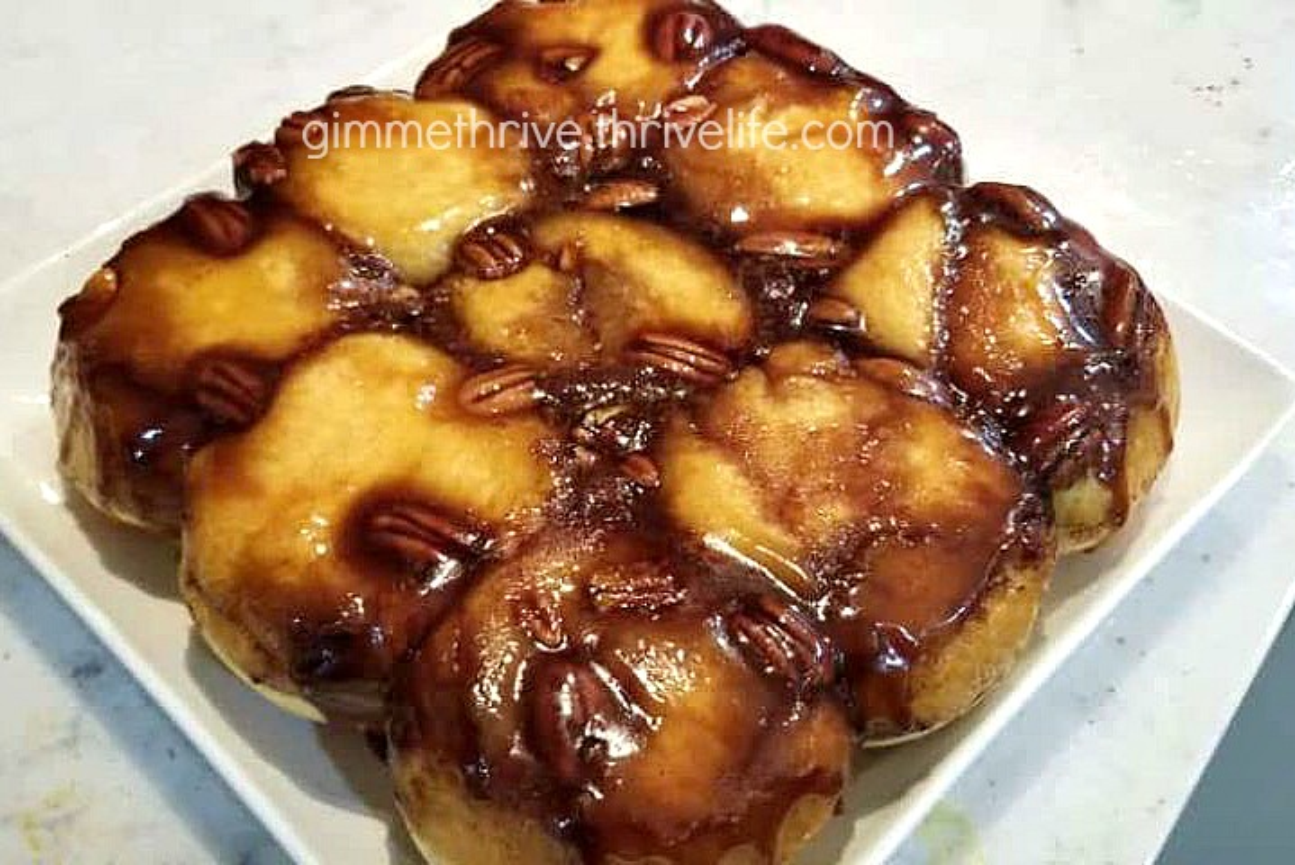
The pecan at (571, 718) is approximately 0.8 inches in width.
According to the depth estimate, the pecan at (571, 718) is 19.1 inches from the camera.
